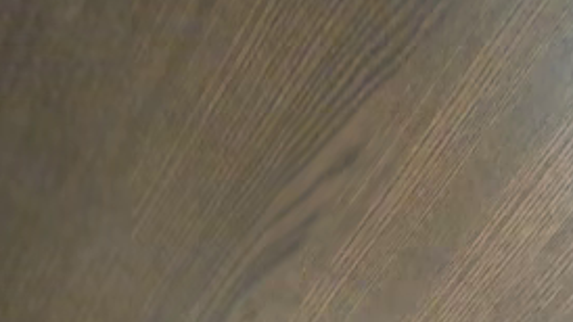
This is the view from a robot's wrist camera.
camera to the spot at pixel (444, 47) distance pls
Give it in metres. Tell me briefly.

The spot at pixel (444, 47) lies at roughly 0.288 m from the camera.

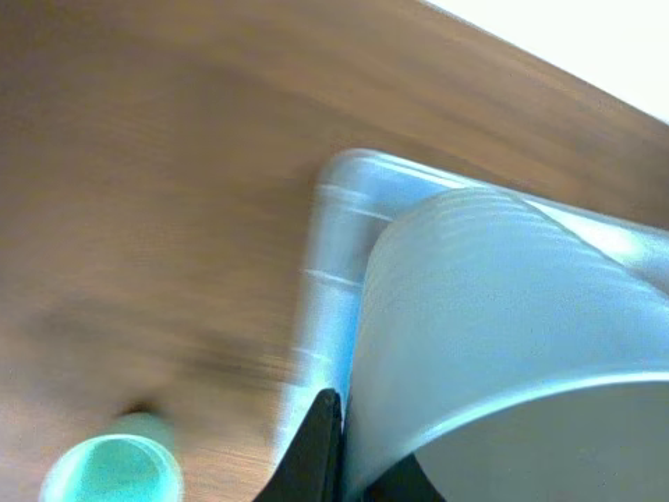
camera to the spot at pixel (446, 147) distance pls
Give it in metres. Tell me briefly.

The spot at pixel (446, 147) lies at roughly 0.466 m from the camera.

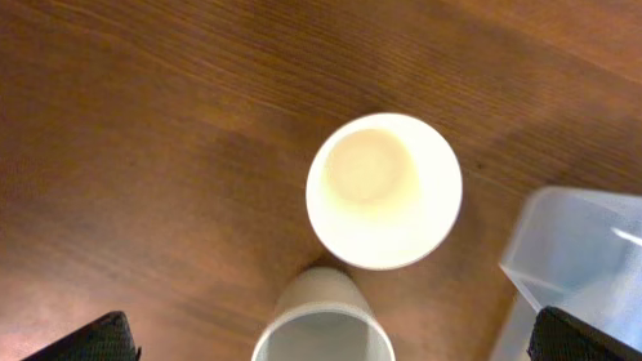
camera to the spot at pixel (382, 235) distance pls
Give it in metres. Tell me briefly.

The spot at pixel (382, 235) lies at roughly 0.241 m from the camera.

